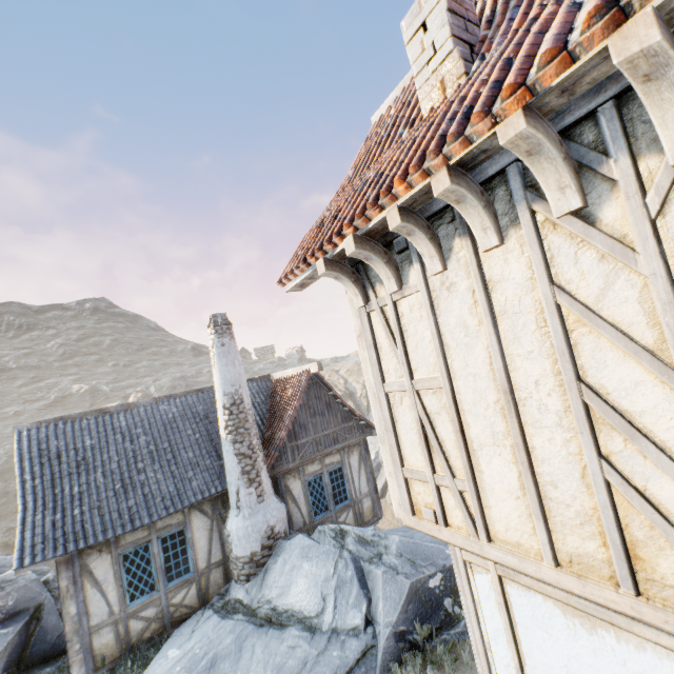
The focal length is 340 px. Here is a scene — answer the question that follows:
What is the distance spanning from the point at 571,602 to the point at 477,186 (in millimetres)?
3488

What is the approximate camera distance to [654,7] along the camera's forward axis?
134cm

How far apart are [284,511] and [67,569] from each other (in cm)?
513

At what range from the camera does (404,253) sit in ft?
10.4

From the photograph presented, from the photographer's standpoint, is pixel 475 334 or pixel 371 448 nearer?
pixel 475 334

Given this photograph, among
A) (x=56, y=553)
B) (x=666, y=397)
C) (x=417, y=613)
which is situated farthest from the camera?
(x=56, y=553)

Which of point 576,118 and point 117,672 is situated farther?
point 117,672

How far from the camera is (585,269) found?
1992 millimetres

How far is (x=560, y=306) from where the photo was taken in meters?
2.13

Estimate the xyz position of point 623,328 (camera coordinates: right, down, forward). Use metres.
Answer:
(1.60, -0.05, 1.88)

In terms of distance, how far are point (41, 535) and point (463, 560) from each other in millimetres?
9097

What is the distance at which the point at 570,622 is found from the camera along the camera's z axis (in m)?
2.93

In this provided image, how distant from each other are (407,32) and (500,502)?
4663mm

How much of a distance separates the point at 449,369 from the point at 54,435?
1122cm

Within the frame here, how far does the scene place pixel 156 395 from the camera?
191ft

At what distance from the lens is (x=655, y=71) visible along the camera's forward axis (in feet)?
4.68

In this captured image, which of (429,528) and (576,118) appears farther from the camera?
(429,528)

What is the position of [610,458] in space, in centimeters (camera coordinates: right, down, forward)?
(163, 73, 201)

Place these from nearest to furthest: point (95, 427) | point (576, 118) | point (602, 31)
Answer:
point (602, 31)
point (576, 118)
point (95, 427)

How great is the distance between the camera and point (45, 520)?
309 inches

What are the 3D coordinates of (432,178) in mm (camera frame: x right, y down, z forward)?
(646, -1075, 2285)

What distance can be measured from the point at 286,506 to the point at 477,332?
9787 millimetres

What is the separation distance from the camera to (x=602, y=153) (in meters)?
1.85
